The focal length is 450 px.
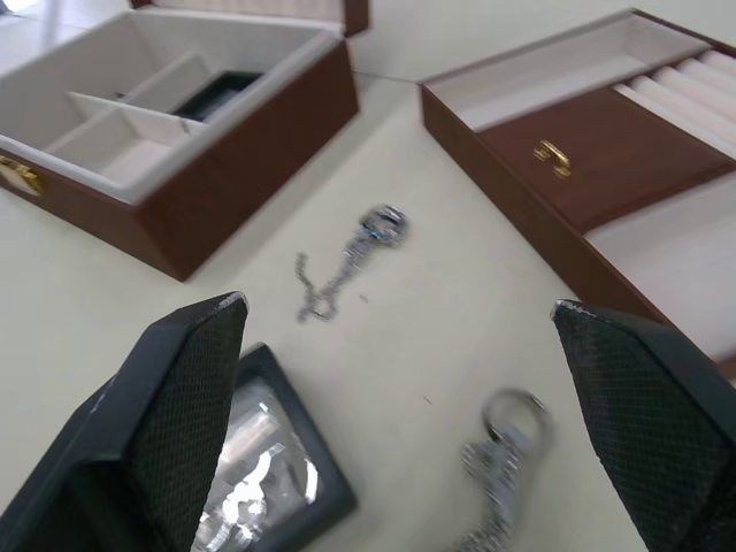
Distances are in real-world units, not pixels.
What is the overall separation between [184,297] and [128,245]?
0.05m

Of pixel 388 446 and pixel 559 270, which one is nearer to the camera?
pixel 388 446

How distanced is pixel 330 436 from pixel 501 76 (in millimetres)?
228

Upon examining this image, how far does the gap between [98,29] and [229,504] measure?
1.225ft

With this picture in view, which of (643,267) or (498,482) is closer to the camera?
(498,482)

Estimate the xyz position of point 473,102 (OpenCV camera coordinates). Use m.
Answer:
(0.064, -0.105, 0.270)

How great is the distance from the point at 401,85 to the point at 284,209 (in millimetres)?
141

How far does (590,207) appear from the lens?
0.18 m

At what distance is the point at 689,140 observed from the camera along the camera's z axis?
19.5 cm

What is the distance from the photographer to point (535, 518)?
135 mm

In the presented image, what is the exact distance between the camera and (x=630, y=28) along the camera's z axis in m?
0.28

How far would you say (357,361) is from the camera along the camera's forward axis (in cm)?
18.4

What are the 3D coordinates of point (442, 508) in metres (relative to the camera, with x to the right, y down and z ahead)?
(0.024, 0.075, 0.143)

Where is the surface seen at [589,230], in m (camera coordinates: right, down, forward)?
(0.086, -0.018, 0.172)

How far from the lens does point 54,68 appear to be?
332 millimetres

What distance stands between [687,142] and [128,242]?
272 millimetres

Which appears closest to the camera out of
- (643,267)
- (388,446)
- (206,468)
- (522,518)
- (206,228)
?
(206,468)

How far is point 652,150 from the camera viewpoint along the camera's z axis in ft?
0.64

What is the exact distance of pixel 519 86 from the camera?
0.27 metres

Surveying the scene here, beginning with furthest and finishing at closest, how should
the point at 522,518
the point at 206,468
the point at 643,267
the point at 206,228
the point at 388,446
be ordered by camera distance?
the point at 206,228
the point at 643,267
the point at 388,446
the point at 522,518
the point at 206,468

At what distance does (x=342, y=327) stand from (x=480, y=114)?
6.26 inches

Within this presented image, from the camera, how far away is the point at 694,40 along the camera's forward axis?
0.827ft

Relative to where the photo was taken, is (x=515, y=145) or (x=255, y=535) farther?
(x=515, y=145)
